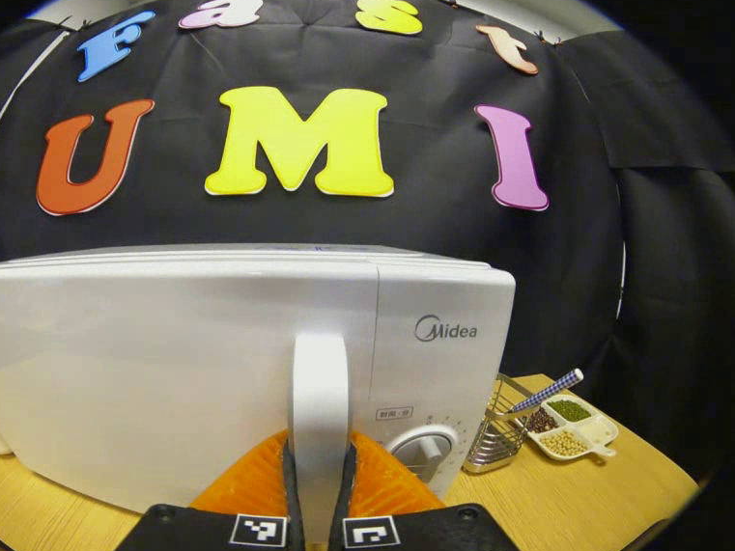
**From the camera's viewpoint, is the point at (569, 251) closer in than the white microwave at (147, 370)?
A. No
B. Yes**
A

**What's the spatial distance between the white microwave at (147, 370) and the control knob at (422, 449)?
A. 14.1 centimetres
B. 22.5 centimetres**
A

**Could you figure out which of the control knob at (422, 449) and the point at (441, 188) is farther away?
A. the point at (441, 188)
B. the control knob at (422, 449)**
A

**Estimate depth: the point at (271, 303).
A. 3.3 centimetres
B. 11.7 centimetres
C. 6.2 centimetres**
B

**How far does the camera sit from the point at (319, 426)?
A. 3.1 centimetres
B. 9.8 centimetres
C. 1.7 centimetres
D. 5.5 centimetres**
B

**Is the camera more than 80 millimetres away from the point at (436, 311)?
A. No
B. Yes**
B

